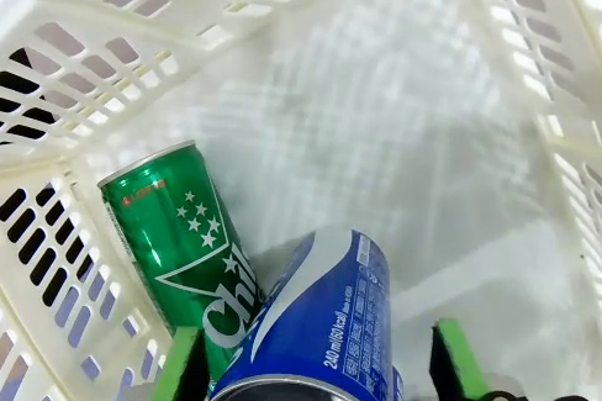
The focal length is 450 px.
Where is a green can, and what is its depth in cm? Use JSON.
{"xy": [170, 219], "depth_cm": 18.3}
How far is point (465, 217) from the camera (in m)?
0.22
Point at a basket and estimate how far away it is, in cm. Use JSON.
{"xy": [475, 89], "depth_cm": 20.0}
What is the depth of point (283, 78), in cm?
20.9
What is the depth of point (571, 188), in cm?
18.9
